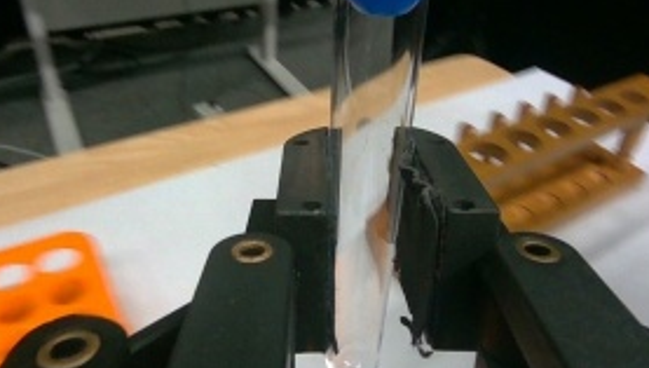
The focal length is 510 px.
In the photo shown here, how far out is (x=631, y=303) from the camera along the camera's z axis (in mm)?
322

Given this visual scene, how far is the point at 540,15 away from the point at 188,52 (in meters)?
1.32

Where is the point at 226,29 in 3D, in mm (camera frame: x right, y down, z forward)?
(-433, -679, 2192)

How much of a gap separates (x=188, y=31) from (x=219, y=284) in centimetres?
226.4

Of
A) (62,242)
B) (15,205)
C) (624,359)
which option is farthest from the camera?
(15,205)

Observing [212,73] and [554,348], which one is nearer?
[554,348]

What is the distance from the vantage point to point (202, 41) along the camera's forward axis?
6.865ft

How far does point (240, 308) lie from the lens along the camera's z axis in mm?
61

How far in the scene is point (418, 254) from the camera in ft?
0.28

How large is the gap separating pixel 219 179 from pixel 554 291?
343mm

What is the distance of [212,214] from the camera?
0.36 m

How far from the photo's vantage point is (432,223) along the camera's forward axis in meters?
0.08

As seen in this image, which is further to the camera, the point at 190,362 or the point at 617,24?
the point at 617,24

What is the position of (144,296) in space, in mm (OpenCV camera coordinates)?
(-106, 66, 299)

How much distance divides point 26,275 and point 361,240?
25.9cm

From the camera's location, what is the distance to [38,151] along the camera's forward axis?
144.2cm

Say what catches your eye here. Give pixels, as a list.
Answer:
- clear test tube (371, 85)

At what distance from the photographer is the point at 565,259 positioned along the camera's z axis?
0.07m
